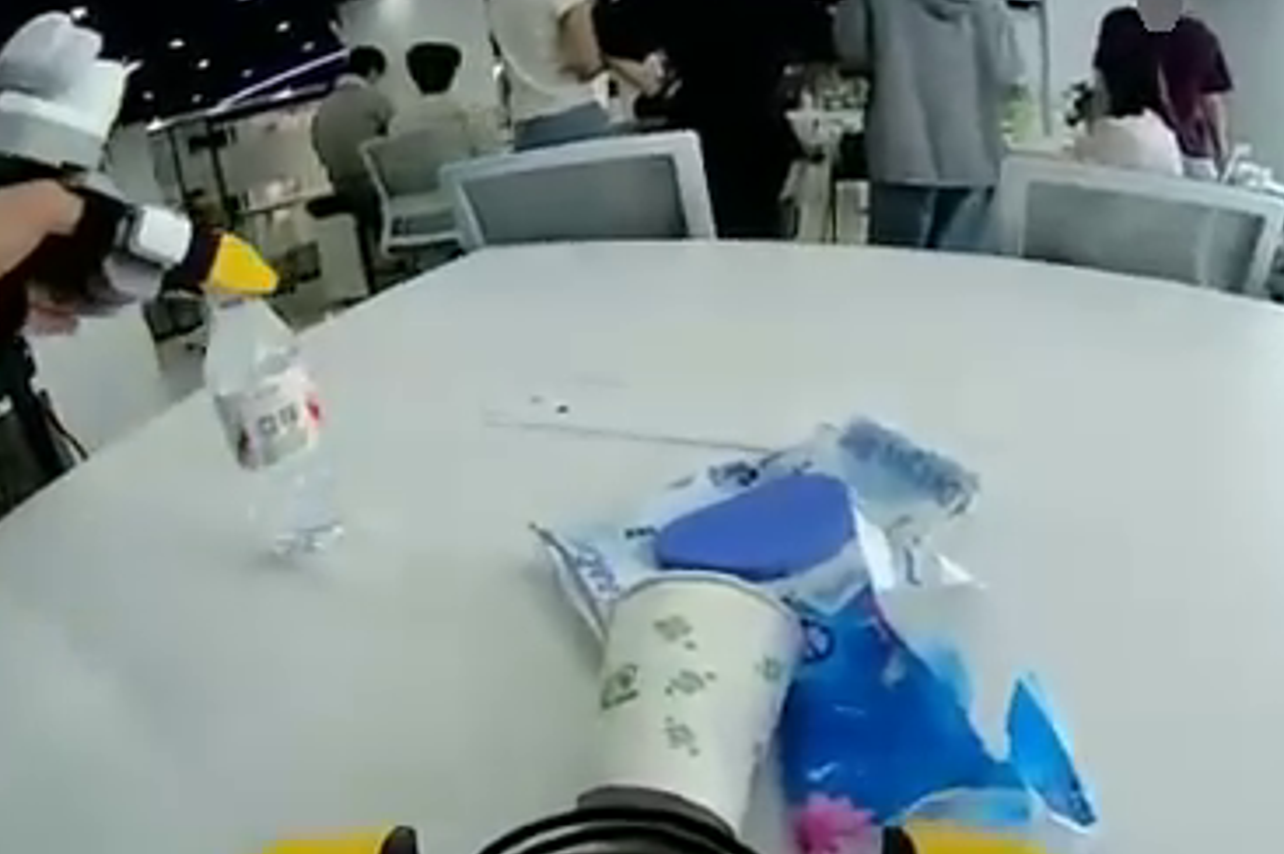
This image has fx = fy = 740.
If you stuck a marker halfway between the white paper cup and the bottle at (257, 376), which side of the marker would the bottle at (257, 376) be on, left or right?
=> left
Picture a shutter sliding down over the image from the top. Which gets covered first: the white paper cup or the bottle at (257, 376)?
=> the bottle
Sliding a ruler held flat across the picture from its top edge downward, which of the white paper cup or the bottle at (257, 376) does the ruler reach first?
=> the bottle
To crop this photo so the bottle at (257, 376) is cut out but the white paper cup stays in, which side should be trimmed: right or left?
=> left
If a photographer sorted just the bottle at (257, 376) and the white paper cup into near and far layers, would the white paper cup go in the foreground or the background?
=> the foreground
